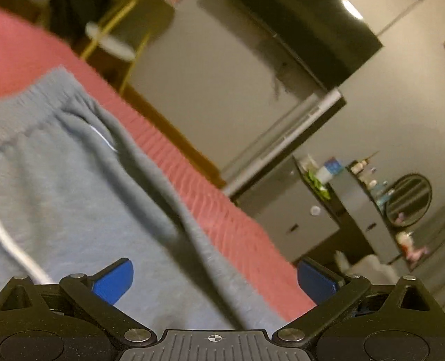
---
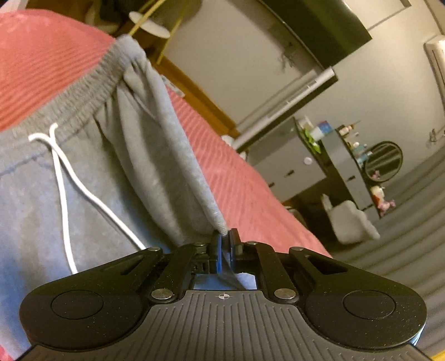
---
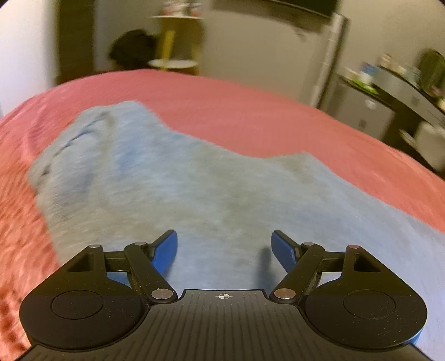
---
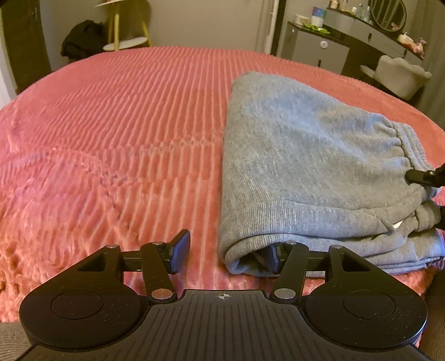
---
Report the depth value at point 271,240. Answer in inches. 4.8 in
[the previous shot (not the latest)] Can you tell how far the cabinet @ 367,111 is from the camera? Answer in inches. 43.6 in
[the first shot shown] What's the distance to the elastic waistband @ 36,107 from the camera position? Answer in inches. 8.2 in
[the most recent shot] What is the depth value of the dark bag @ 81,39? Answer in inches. 40.3 in
